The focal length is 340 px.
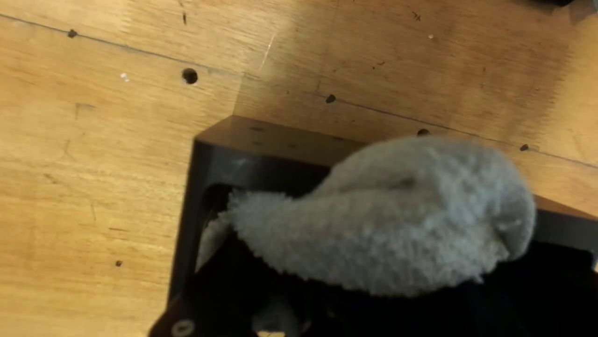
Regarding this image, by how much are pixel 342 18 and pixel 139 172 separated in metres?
0.163

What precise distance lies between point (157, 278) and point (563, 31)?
12.82 inches

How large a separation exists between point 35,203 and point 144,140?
0.264 ft

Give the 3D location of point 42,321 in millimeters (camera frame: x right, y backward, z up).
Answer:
(-177, -235, -104)

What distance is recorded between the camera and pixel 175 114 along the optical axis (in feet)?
0.713

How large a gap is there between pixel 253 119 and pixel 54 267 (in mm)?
165

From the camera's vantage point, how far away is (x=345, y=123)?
0.230m

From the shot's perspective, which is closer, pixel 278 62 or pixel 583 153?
pixel 278 62

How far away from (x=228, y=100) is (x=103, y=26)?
83 millimetres

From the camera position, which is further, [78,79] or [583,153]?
[583,153]

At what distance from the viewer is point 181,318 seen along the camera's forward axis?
0.085 metres

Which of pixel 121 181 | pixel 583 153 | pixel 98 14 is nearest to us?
pixel 98 14

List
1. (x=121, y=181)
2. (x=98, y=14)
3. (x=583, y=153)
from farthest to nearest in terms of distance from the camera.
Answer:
1. (x=583, y=153)
2. (x=121, y=181)
3. (x=98, y=14)

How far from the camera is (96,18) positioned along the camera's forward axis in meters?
0.201

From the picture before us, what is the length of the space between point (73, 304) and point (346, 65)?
24.6 centimetres

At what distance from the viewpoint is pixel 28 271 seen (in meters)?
0.228

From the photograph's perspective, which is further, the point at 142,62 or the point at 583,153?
the point at 583,153

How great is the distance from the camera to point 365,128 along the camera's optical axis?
233 mm

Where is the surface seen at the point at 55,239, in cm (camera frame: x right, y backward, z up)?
(-16.0, -22.5, -4.5)

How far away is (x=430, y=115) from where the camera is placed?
23.6 cm

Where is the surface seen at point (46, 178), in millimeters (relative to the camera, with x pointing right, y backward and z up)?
(-160, -217, -5)

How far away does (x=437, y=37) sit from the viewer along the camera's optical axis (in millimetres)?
225

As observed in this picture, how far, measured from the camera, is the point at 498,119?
0.242 meters
